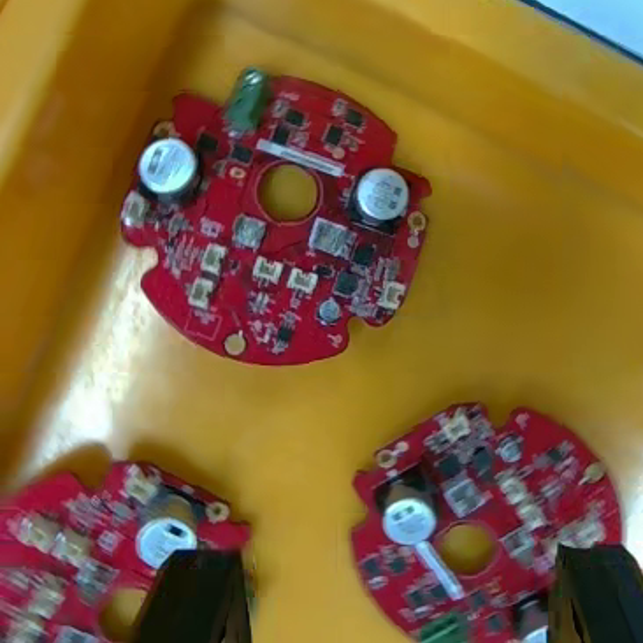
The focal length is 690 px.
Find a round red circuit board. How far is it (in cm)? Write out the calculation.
Pixel: (531, 484)
Edge pixels: (388, 615), (563, 425)
Span in the image = sqrt((563 - 388)^2 + (615 - 425)^2) = 258 px
Physical span: about 8.9 cm
Depth = focal length * physical span / span in the image = 690 * 8.9 / 258 = 23.8 cm
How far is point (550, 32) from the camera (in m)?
0.170
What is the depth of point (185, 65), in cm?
21.9
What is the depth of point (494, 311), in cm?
23.7
